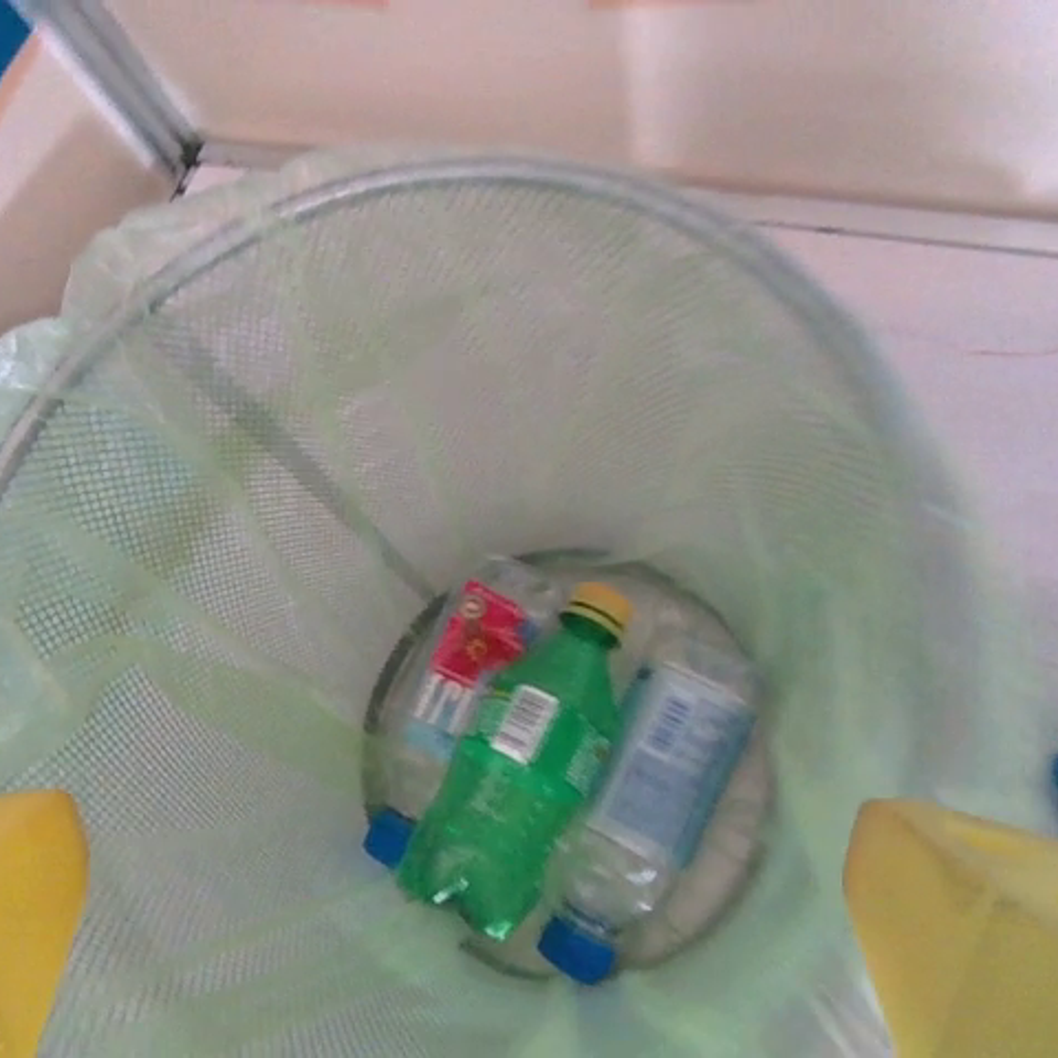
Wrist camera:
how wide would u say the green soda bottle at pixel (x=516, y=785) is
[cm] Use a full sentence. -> The green soda bottle at pixel (x=516, y=785) is approximately 6.0cm in width.
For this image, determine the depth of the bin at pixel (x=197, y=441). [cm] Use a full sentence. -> In camera coordinates, the bin at pixel (x=197, y=441) has a depth of 28.7cm.
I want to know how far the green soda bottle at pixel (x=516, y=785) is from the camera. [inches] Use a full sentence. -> The depth of the green soda bottle at pixel (x=516, y=785) is 14.8in.
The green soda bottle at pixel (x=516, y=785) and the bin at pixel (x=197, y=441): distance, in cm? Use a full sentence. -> The direct distance between the green soda bottle at pixel (x=516, y=785) and the bin at pixel (x=197, y=441) works out to 20.1cm.
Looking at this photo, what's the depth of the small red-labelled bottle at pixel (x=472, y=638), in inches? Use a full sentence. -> The small red-labelled bottle at pixel (x=472, y=638) is at a depth of 16.8in.
